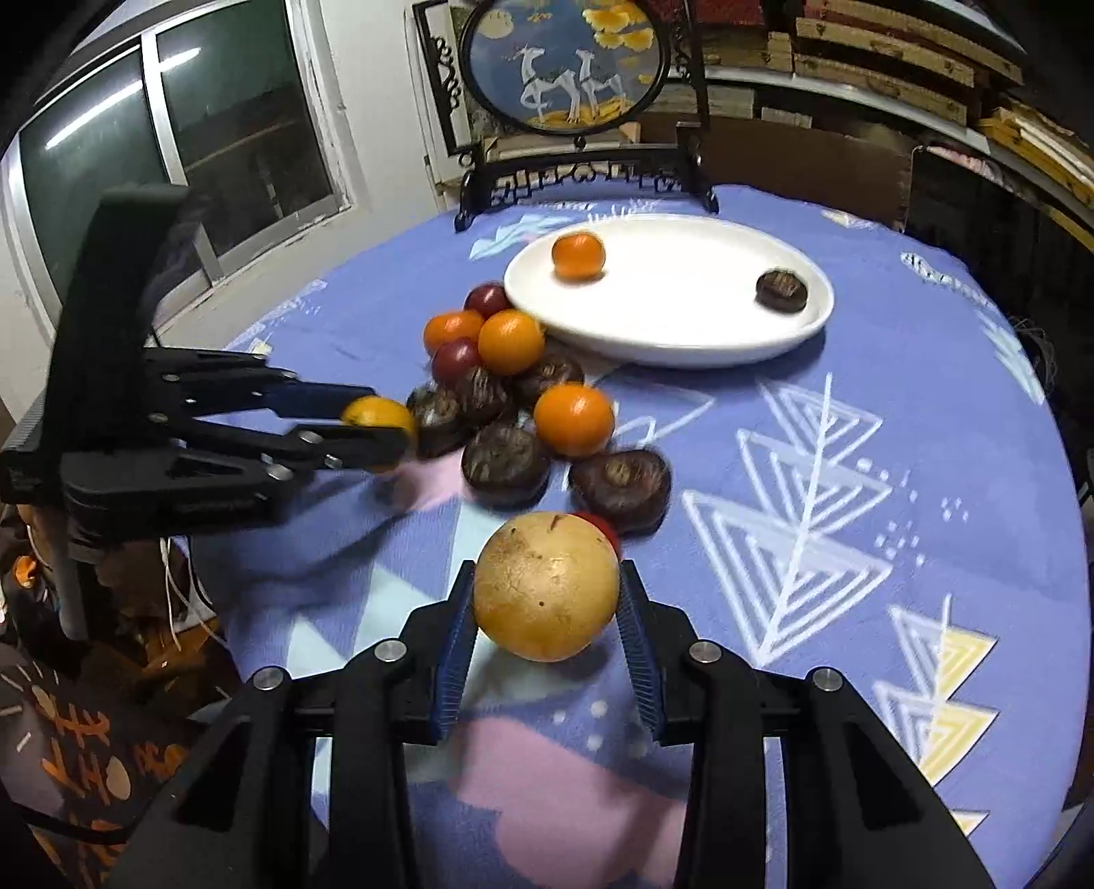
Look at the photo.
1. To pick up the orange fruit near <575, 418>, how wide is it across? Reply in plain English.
Somewhere near 39mm.
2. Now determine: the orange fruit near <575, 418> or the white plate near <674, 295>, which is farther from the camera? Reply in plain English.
That would be the white plate.
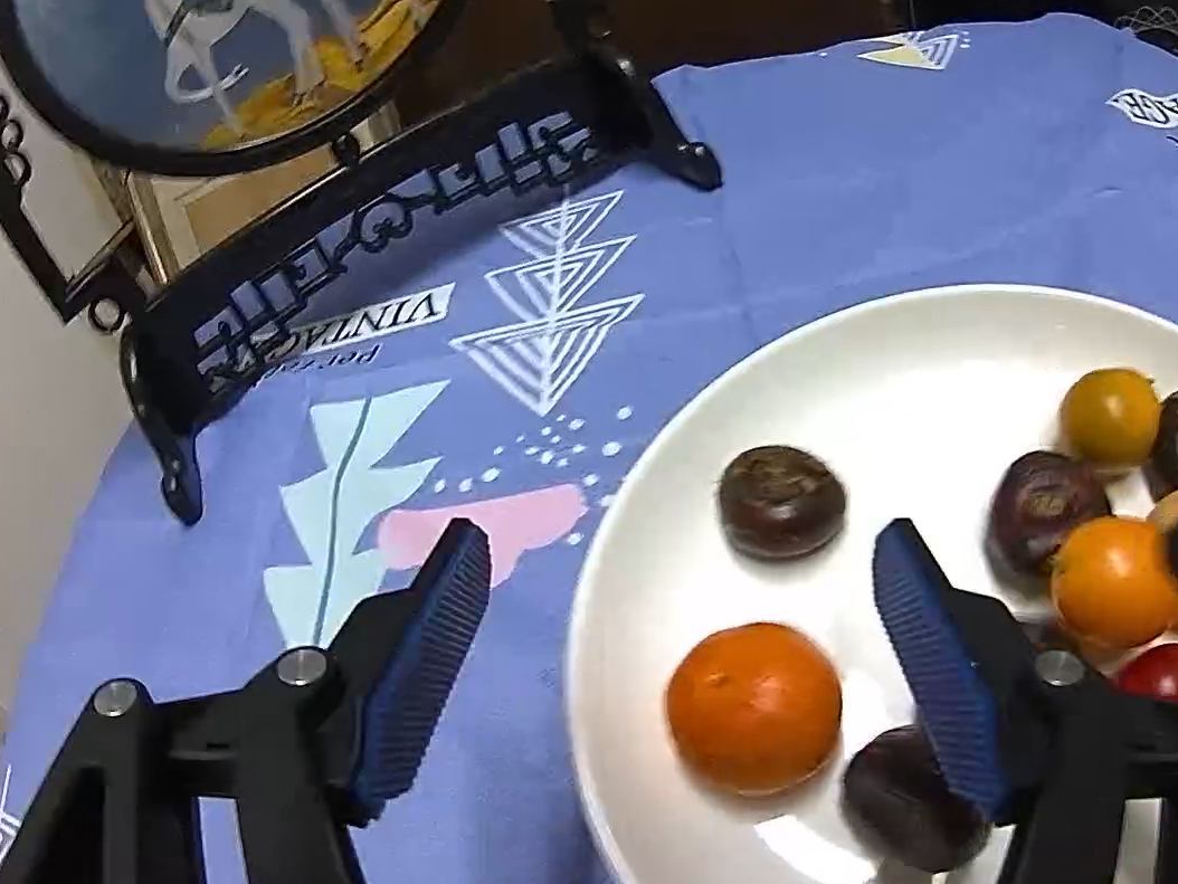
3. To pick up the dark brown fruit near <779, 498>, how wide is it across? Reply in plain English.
Somewhere near 40mm.
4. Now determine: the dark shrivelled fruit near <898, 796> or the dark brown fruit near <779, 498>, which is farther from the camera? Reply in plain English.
That would be the dark brown fruit.
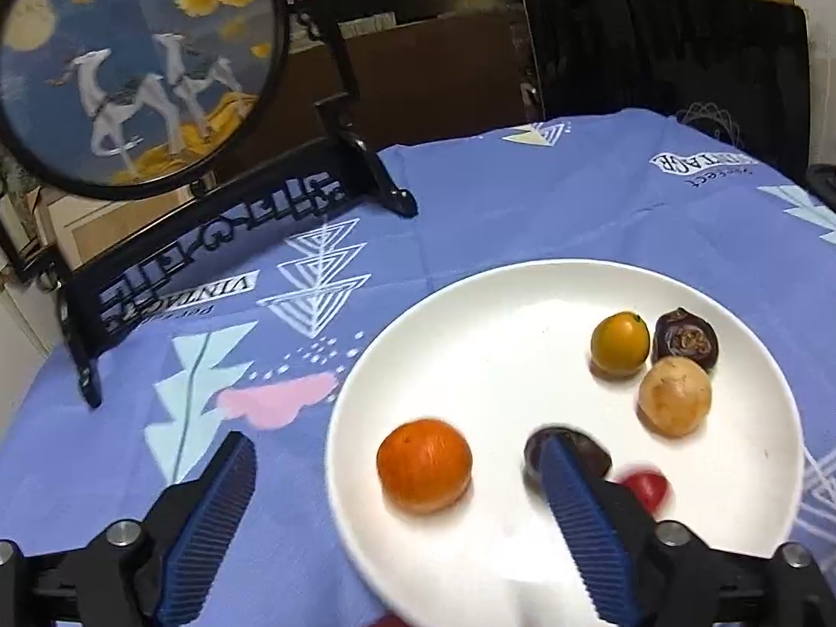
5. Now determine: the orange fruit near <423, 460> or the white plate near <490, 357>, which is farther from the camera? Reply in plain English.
That would be the white plate.
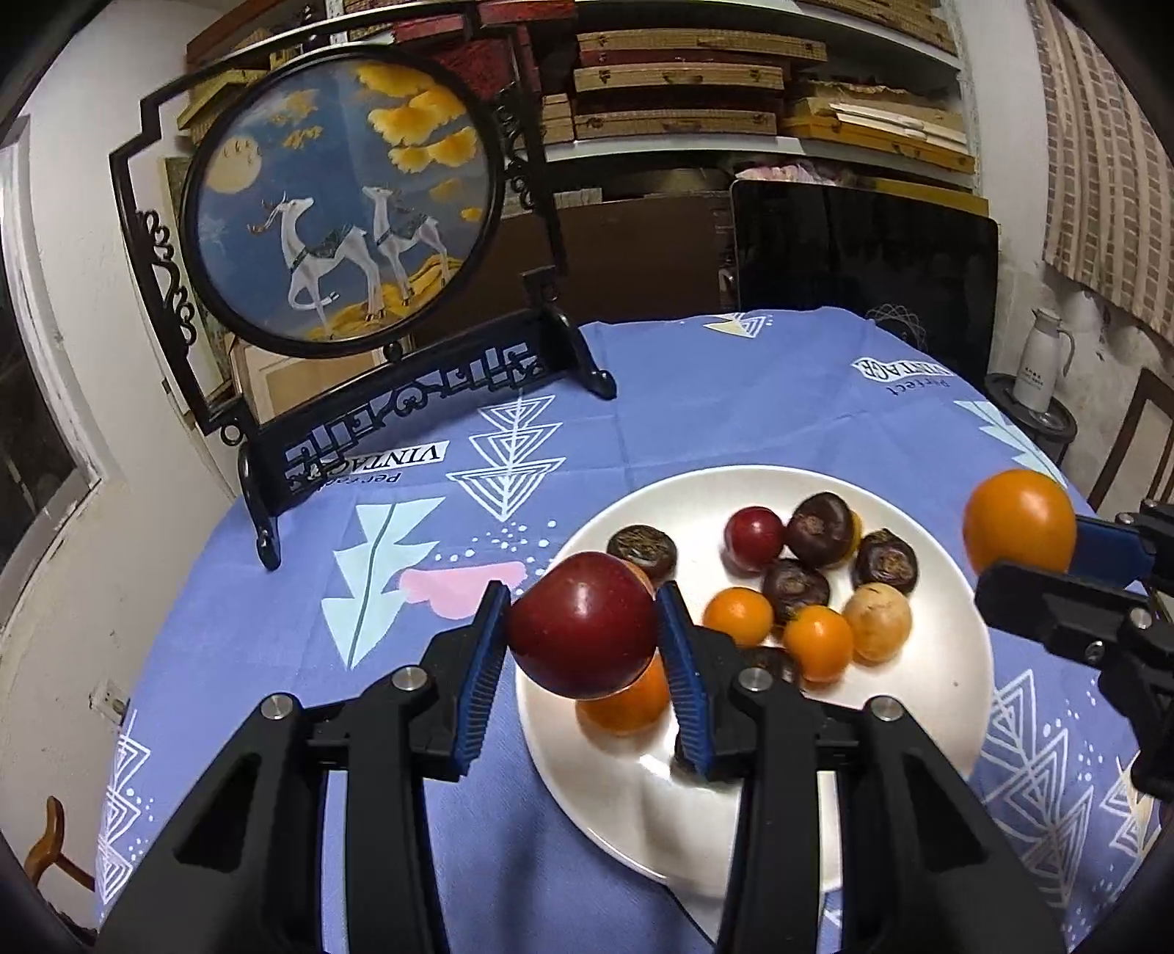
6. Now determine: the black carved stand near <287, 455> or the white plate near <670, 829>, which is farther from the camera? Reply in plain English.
That would be the black carved stand.
